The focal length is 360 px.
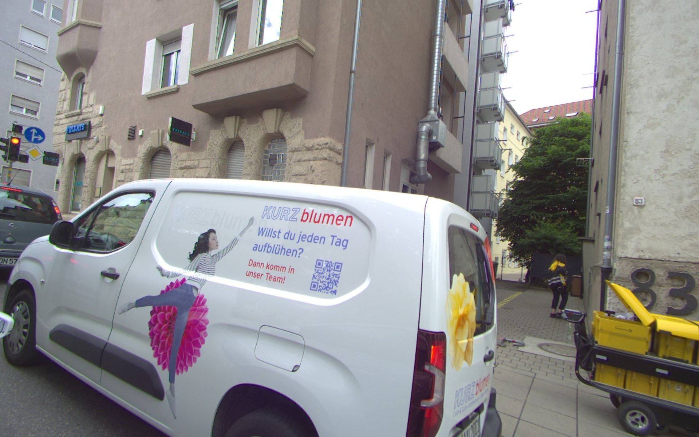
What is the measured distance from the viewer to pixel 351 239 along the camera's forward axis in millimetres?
1635

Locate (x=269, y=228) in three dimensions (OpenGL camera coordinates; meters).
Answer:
(-0.45, 0.00, -2.00)

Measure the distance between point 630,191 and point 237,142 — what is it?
8.56 meters

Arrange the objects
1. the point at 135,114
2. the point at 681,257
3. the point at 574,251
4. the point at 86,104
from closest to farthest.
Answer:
the point at 681,257 < the point at 135,114 < the point at 86,104 < the point at 574,251

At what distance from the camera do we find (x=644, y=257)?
4736mm

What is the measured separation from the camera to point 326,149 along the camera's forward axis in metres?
7.63

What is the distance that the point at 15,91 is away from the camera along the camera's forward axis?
27908mm

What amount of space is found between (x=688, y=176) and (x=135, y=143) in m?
13.8

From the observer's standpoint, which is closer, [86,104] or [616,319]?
[616,319]

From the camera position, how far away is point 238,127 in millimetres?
9220

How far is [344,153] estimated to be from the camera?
7979mm

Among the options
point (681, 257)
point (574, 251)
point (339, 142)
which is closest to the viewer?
point (681, 257)

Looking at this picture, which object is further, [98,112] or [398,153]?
[98,112]

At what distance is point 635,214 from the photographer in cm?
482

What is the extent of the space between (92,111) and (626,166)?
1661cm

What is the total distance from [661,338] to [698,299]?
105cm

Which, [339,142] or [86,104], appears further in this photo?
[86,104]

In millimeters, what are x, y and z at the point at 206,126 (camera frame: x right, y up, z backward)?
(-4007, 2731, -9985)

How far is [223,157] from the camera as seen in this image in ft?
31.9

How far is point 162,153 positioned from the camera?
37.8ft

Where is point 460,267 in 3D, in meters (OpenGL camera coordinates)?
(0.52, -0.18, -1.71)

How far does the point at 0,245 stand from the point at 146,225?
16.5 ft

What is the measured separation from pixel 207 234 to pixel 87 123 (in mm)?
15148
